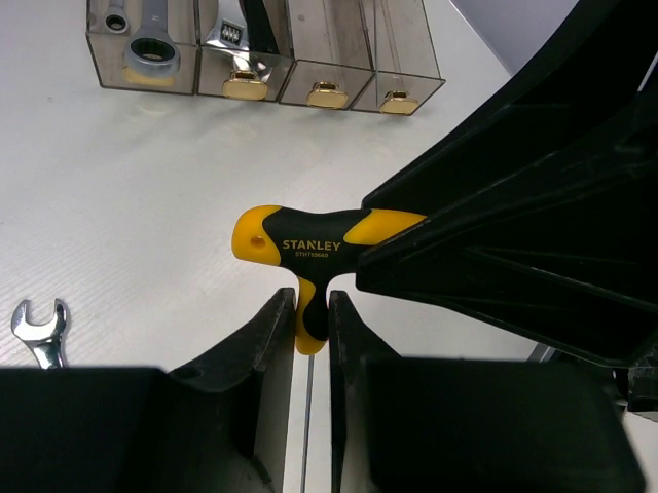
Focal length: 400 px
Is it more than 90 centimetres from the camera to the adjustable wrench at pixel (239, 41)?
nope
what depth is the yellow-and-black T-handle driver at pixel (308, 241) at
13 centimetres
whats closer to the camera the spot at pixel (469, 345) or the ratchet wrench at pixel (152, 49)
the ratchet wrench at pixel (152, 49)
Guess how far the spot at pixel (182, 166) is from the lens.
35 centimetres
From the camera, how far is the spot at pixel (460, 62)?
51 centimetres
